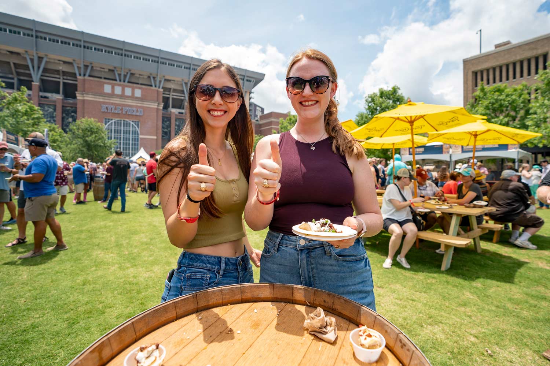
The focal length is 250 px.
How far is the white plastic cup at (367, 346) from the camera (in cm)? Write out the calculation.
Opposite edges: (366, 326), (366, 362)
Actual span ≈ 14.5 cm
Apparent span = 362 - 326 = 36 px
Distance from the camera = focal length × actual span / apparent span = 250 × 14.5 / 36 = 100.7 cm
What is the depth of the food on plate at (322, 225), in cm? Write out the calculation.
Opposite edges: (298, 227), (337, 229)
Actual span ≈ 21.9 cm
Apparent span = √((337 - 298)² + (229 - 227)²) = 39 px
Distance from the camera = focal length × actual span / apparent span = 250 × 21.9 / 39 = 140.4 cm
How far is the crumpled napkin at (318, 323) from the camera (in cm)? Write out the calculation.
Opposite edges: (307, 315), (337, 336)
Actual span ≈ 16.6 cm
Apparent span = √((337 - 307)² + (336 - 315)²) = 37 px
Distance from the camera = focal length × actual span / apparent span = 250 × 16.6 / 37 = 112.2 cm
